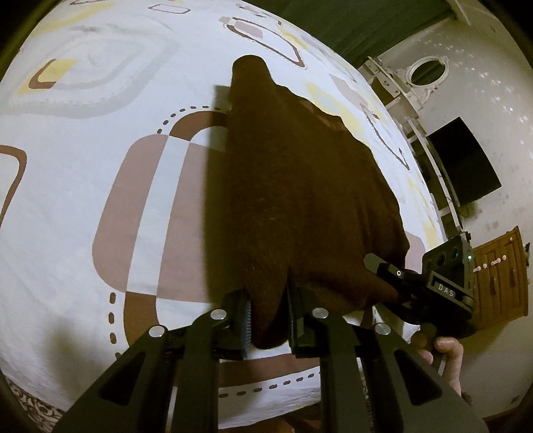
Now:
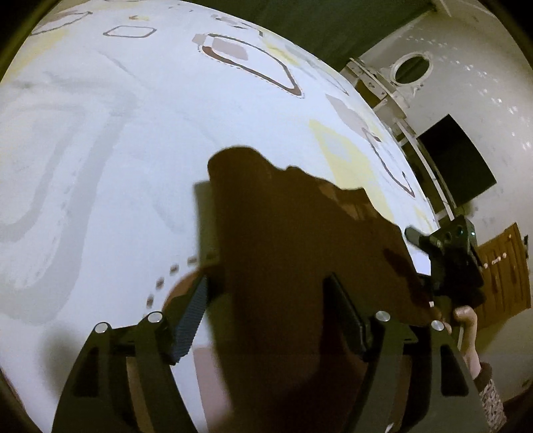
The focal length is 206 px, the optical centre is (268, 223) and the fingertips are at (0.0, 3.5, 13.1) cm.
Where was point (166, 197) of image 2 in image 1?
[196, 83]
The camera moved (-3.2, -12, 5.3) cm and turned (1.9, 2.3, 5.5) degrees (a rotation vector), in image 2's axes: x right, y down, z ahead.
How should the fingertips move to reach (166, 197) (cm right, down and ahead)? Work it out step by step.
In image 1: (196, 83)
Lens distortion: too large to triangulate
Estimated depth ≈ 12.3 cm
Right of the camera ≈ -6.7 cm
Down from the camera ≈ -1.8 cm
Offset = (right, down, depth) − fingertips = (-6.7, -1.8, 12.3) − (0.0, 3.5, 13.1) = (-6.7, -5.3, -0.8) cm
Would closing now pinch that exact spot? no
